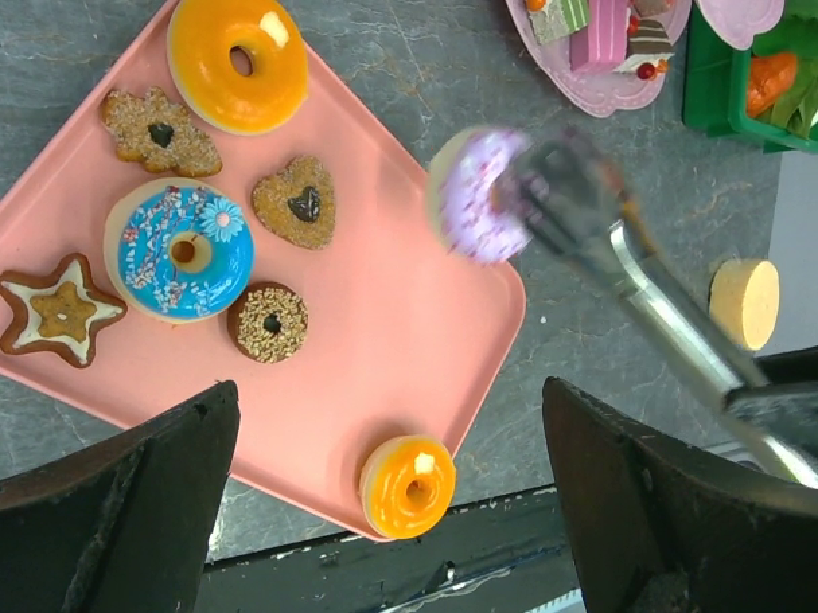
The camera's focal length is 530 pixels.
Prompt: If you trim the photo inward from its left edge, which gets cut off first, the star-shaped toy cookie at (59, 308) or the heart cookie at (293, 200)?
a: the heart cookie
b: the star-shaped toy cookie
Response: b

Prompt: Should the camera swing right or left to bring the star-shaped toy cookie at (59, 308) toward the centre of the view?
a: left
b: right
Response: a

